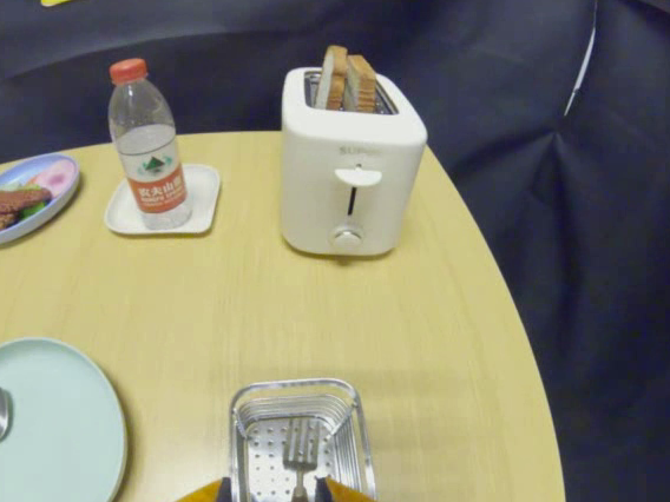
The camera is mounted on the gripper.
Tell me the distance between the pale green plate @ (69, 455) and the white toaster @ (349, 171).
14.1 inches
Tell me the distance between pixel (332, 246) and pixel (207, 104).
18.6 inches
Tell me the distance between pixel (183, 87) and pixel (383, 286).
21.9 inches
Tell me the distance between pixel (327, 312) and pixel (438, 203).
10.2 inches
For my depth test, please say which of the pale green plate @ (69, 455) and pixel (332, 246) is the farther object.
Pixel (332, 246)
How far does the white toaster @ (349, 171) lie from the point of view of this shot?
12.4 inches
